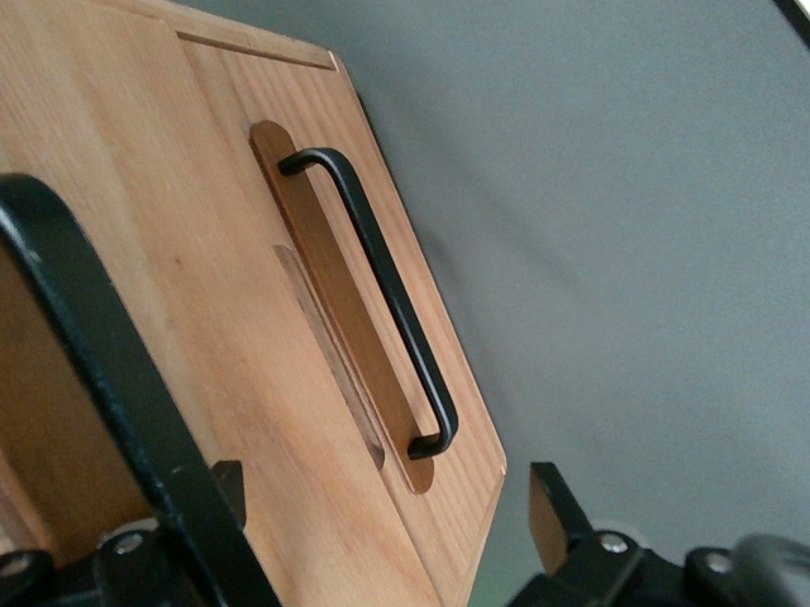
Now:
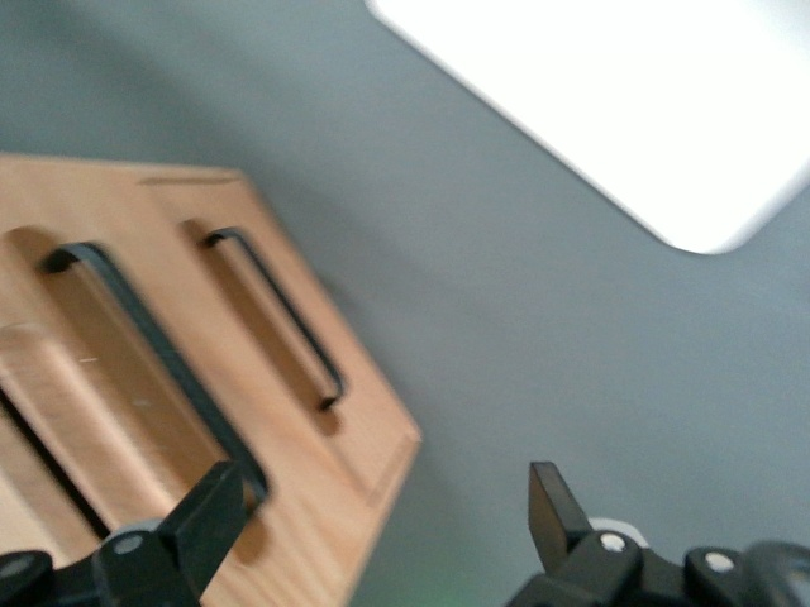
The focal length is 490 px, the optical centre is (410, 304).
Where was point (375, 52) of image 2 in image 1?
out of view
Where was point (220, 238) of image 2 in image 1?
[305, 163]
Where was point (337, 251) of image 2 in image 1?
[455, 204]
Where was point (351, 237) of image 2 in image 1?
[481, 188]
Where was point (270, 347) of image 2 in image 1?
[358, 354]
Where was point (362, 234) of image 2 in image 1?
[499, 188]
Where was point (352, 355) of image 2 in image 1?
[447, 355]
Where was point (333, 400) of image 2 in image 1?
[435, 445]
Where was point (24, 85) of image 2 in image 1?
out of view
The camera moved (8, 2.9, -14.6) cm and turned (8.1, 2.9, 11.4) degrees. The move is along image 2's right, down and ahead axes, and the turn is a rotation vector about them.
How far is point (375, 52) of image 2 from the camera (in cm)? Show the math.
Match in image 1: out of view, so can't triangulate
Depth: about 44.4 cm
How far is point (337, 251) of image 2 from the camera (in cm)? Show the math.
Match in image 1: (455, 204)
Lens distortion: small
With the camera's turn undone = (455, 204) rotated by (-8.1, -2.9, -11.4) degrees = (416, 270)
Shift in x = 416 - 337 = 79 px
Pixels from centre = 416 - 410 = 6 px
Depth = (focal length * move right - pixels from centre * move ahead) / shift = (490 * 8 - 6 * (-14.6)) / 79 = (3920 - (-87.6)) / 79 = 4007.6 / 79 = 50.7 cm
